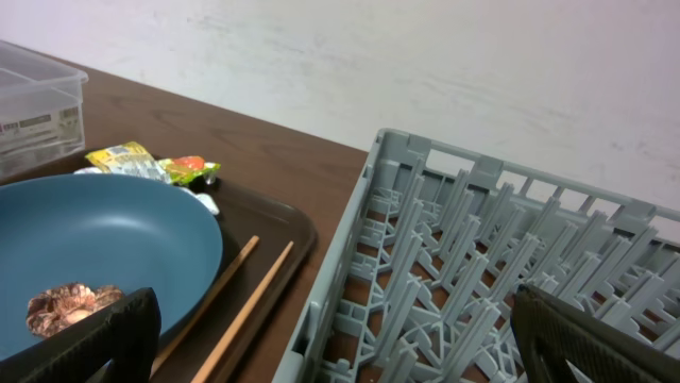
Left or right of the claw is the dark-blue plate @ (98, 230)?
From the hand's current position, the dark-blue plate @ (98, 230) is to the left.
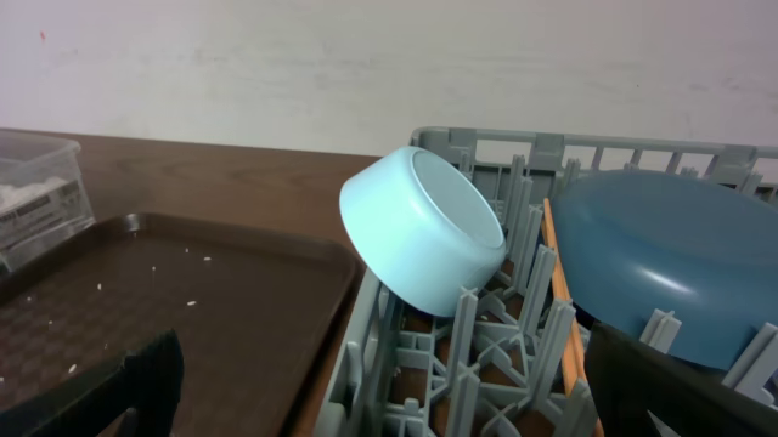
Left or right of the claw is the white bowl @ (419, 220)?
From the hand's current position, the white bowl @ (419, 220) is to the right.
